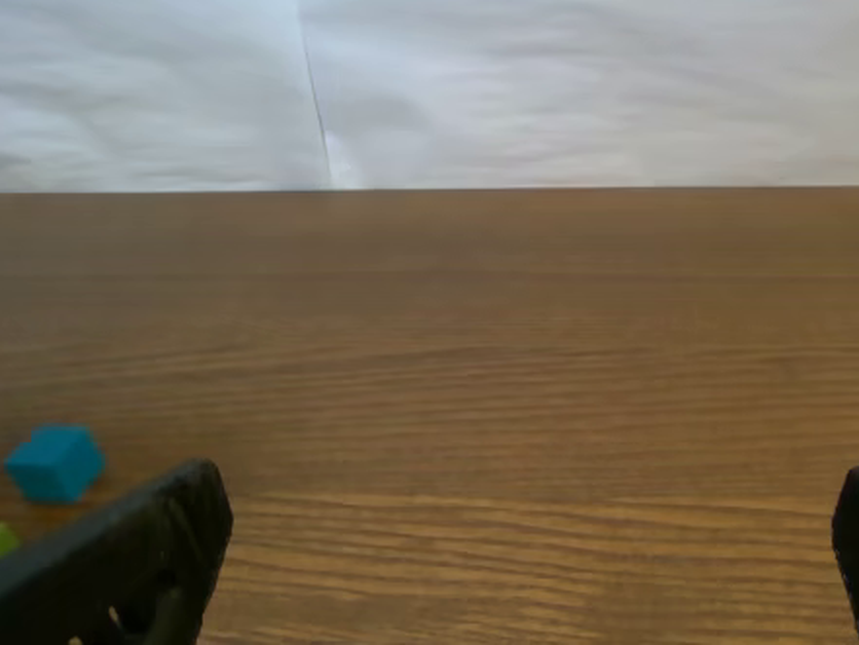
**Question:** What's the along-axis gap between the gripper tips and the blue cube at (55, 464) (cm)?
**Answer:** 15.7 centimeters.

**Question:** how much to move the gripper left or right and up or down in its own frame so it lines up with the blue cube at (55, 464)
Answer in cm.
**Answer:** 23.4 centimeters to the left, 14.3 centimeters down.

